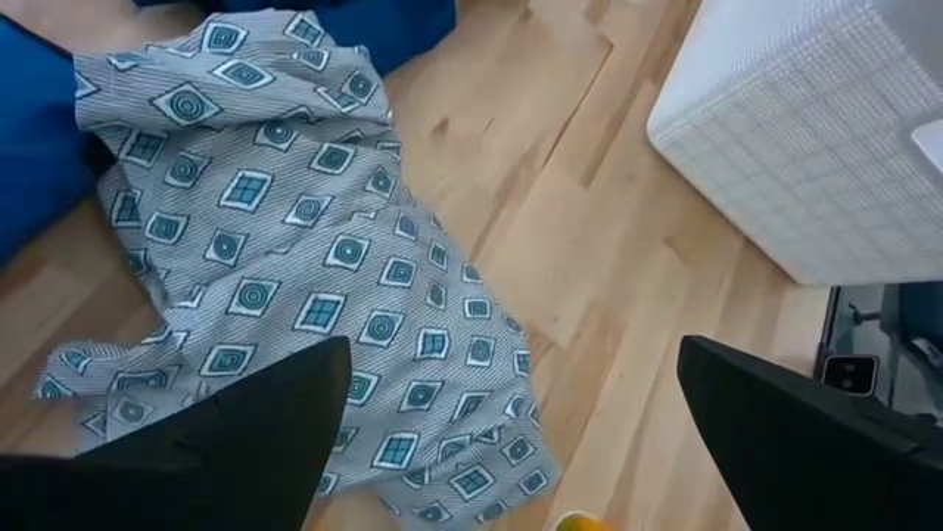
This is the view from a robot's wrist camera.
Q1. Which side would I find the garment at x=289, y=250 on relative to my fingers, left or right? Answer in JSON.
A1. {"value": "left"}

Q2. Approach-axis distance from fingertips to the garment at x=289, y=250, please. Answer in inches. Roughly is fine. Answer in JSON.
A2. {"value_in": 4}

